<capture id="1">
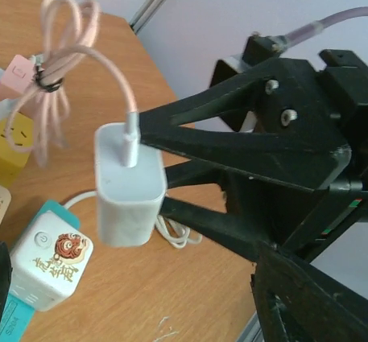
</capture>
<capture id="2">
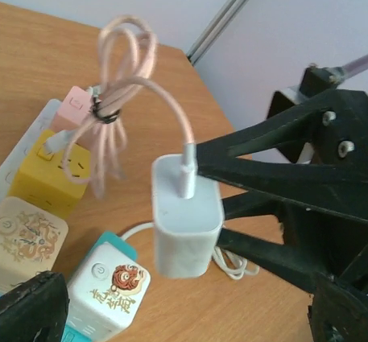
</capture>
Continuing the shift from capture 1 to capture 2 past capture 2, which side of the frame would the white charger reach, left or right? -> right
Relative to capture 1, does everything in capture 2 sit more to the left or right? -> right
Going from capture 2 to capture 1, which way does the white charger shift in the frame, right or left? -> left
